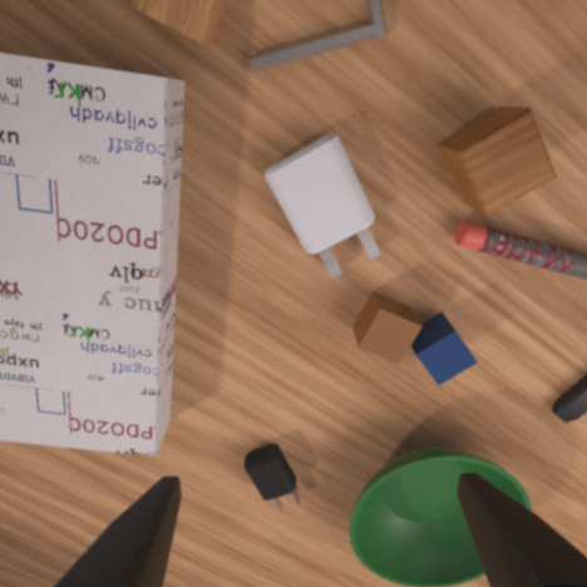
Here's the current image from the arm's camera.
> To get the tool pointing straight at the book, which way do I go and by how much? Roughly is fine. Write numbers in words.
Left: thirteen centimetres, up: five centimetres
> Determine the axial distance between the fingertips and the spot at (38, 321). Roughly is fine. Write numbers in words.
Ten centimetres
> Is the cube at (385, 327) less than 15 centimetres from where the fingers end? True or false?
True
> Which direction and how far sideways to align the fingertips with the block at (497, 158)? Roughly is fine. Write numbers in words.
Right: eight centimetres
> In the end effector frame, what up/down move lines me up with the block at (497, 158)? Roughly is fine. Write numbers in words.
Up: nine centimetres
> What is the lateral distance, with direction, from the gripper tips to the marker? Roughly is fine. Write numbers in words.
Right: thirteen centimetres
